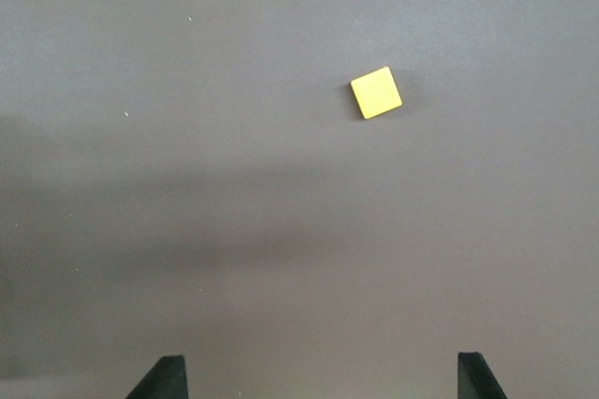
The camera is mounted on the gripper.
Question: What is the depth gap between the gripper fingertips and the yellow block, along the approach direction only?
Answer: 41.8 cm along the approach axis.

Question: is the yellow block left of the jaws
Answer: no

